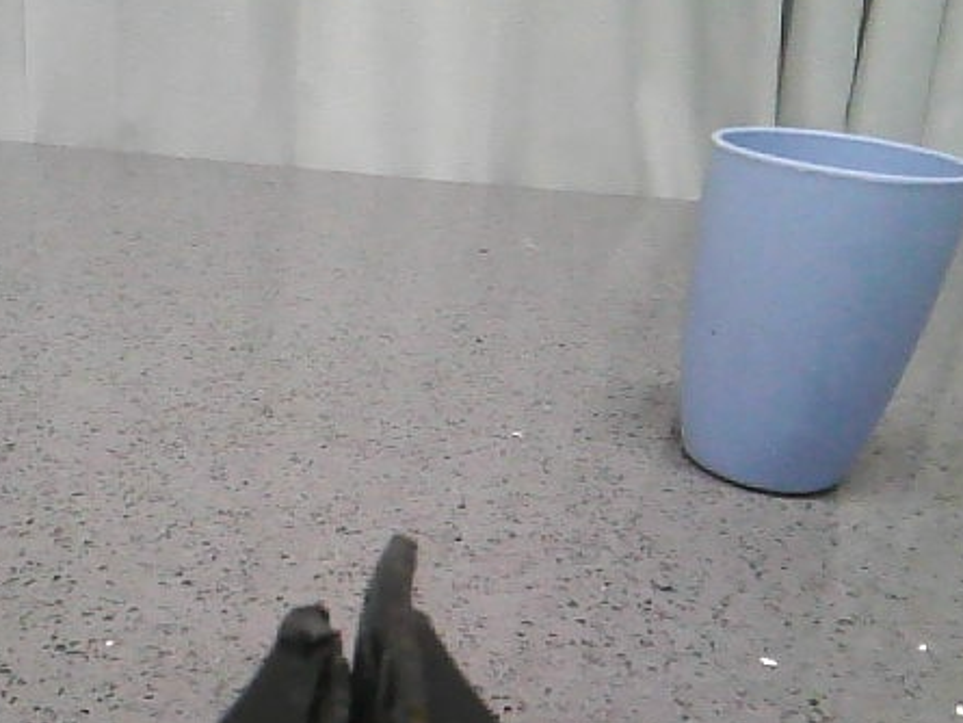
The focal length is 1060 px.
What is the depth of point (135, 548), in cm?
28.8
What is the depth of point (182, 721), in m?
0.227
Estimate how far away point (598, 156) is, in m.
0.766
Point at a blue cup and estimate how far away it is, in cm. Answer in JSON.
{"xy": [829, 232], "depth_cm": 30.1}
